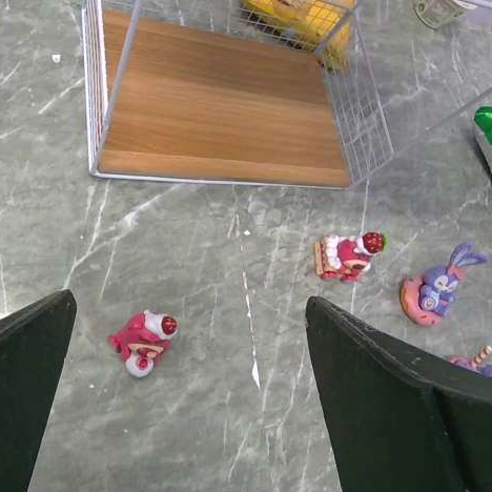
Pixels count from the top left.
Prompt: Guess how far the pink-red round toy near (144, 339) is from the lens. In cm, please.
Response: 30.2cm

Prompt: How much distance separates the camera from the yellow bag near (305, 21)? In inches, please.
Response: 20.4in

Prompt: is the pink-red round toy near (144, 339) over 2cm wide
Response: yes

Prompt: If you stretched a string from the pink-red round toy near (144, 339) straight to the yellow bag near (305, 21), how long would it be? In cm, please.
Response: 45.1cm

